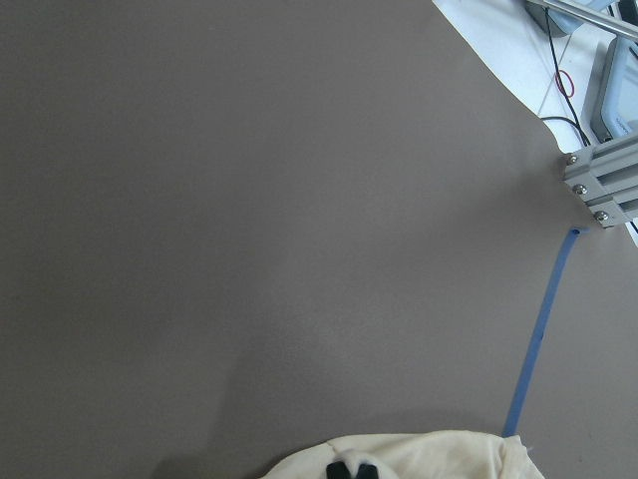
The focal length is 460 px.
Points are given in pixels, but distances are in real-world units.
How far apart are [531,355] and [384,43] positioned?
0.238 meters

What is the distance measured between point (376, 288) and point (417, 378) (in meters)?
0.057

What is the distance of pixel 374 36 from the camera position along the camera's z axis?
0.314 meters

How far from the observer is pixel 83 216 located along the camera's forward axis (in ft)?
0.646

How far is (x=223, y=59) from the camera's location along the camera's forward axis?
0.821ft

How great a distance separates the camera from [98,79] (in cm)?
21.4

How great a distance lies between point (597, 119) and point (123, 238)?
683 millimetres

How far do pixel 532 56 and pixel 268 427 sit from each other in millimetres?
609

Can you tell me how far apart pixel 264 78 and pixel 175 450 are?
0.194 metres

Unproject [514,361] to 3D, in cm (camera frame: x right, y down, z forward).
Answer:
(13.1, 8.0, 31.1)

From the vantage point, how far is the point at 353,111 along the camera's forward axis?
0.289 m

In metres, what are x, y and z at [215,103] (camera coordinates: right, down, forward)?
(-0.054, -0.072, 0.242)

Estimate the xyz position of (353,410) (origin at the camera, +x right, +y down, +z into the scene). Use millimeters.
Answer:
(18, 87, 241)

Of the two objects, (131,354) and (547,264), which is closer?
(131,354)

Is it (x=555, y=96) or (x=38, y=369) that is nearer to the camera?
(x=38, y=369)

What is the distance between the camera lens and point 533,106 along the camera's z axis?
0.595 metres

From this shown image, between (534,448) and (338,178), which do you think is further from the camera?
(534,448)

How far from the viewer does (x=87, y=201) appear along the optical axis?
19.9 centimetres

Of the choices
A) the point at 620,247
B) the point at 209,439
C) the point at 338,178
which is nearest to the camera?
the point at 209,439

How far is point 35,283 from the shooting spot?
18.3 cm

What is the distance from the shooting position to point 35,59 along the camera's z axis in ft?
0.662

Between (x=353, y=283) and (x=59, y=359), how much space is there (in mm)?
146

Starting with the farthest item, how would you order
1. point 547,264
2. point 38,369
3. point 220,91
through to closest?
point 547,264
point 220,91
point 38,369
